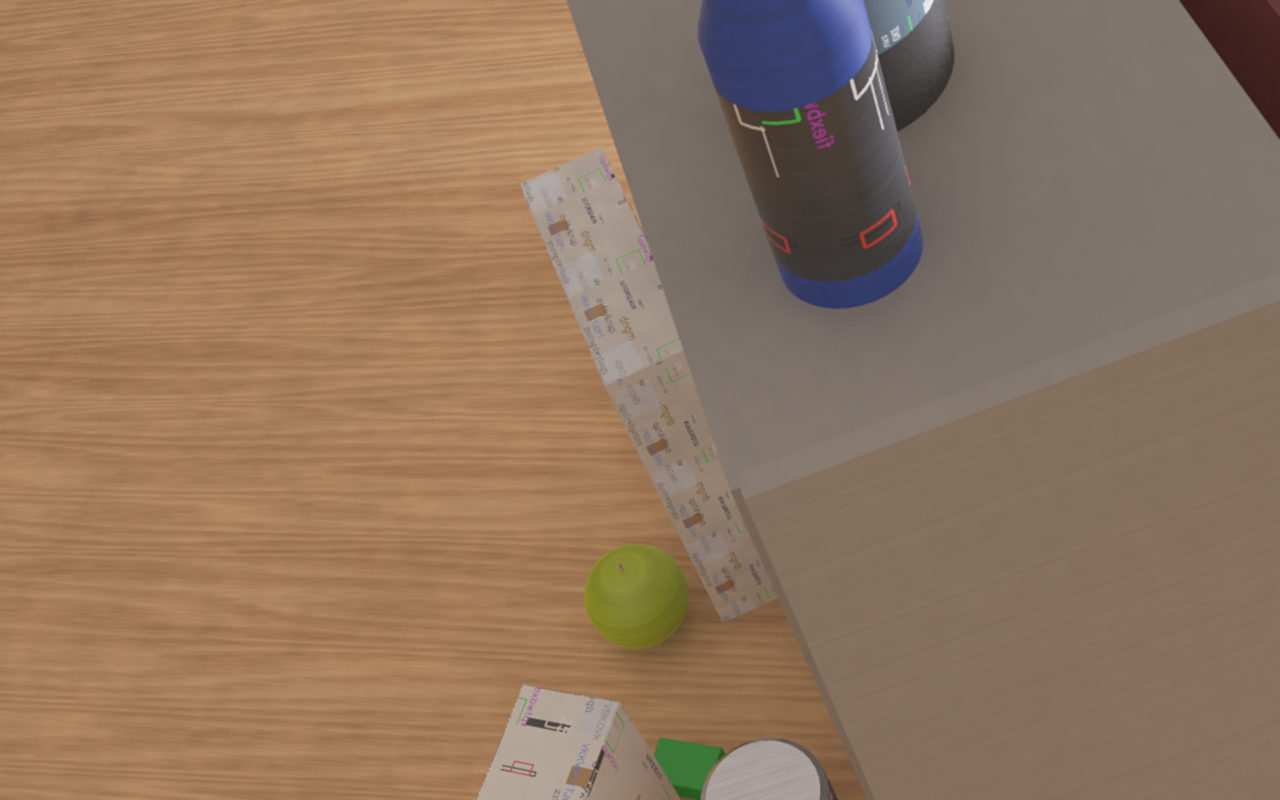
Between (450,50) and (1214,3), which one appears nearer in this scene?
(1214,3)

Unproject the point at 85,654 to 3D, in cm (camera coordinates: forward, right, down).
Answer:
(136.5, -42.0, 19.3)

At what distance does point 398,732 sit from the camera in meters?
1.240

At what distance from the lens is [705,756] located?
3.739 feet

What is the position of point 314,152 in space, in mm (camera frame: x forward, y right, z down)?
(1653, -298, -227)

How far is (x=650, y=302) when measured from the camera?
3.431 feet

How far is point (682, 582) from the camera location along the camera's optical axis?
119.8 cm

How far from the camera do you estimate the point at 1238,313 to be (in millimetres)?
593

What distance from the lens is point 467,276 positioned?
4.904ft

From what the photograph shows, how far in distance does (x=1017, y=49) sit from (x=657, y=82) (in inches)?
5.81

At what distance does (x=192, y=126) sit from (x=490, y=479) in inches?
23.21

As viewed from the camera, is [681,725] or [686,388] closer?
[686,388]

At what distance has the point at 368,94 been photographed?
66.23 inches

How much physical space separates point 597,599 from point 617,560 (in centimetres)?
2.9

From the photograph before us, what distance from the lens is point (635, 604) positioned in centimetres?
117.7

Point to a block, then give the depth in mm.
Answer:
(687, 764), 1140 mm

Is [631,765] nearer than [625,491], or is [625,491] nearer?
[631,765]

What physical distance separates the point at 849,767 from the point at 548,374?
42.3cm
